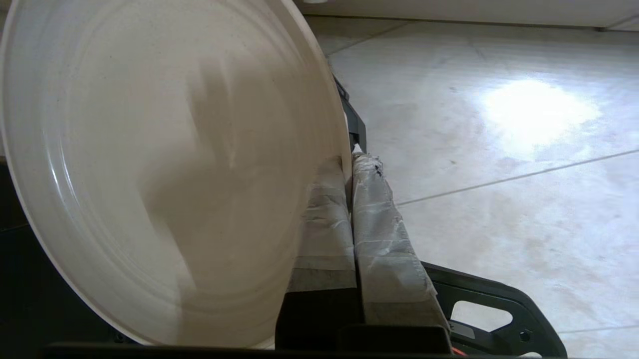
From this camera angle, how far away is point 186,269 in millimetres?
193

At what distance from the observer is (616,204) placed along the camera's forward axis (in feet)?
1.843

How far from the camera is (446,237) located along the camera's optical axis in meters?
0.646

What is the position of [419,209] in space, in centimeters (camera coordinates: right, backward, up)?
(19.7, -64.8, -5.8)

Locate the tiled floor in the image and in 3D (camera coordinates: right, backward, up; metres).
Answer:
[498,175], at (0.331, -0.599, 0.010)

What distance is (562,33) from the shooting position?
525 mm

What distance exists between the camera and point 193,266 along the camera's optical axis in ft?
0.633

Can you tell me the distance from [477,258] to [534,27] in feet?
1.400

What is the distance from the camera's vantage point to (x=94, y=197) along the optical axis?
190mm

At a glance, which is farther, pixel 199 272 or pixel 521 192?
pixel 521 192

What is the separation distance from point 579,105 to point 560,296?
36.2cm

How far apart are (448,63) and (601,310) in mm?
550

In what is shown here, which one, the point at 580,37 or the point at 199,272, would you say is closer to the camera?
the point at 199,272

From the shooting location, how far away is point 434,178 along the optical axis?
24.73 inches

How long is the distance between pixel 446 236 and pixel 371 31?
0.425 m

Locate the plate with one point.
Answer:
(165, 170)

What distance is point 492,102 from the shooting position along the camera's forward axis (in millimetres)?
575

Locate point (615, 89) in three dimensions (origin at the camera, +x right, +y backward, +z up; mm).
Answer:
(483, -526, 151)
